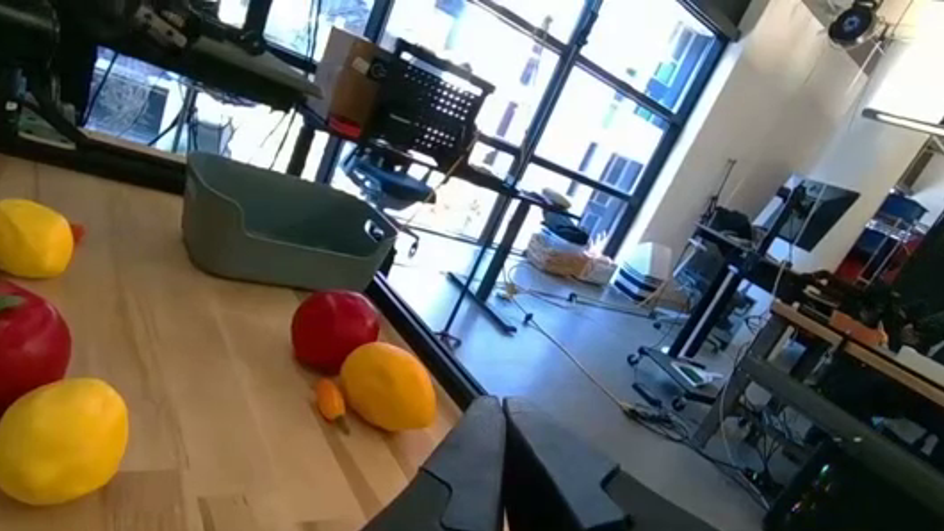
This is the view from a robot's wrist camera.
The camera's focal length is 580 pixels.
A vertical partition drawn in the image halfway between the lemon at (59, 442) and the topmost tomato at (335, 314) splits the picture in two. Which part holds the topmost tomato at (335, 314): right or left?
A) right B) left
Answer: A
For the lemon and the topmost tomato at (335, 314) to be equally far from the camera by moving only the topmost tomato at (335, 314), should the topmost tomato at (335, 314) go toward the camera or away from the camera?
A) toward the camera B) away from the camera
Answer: A
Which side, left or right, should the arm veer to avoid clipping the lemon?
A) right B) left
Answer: A
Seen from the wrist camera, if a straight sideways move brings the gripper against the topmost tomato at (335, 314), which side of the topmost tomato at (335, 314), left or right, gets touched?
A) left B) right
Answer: B
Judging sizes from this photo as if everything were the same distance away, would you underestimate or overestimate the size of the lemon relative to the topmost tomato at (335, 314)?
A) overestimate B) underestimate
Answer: A
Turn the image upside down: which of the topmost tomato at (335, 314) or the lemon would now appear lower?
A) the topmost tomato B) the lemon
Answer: A
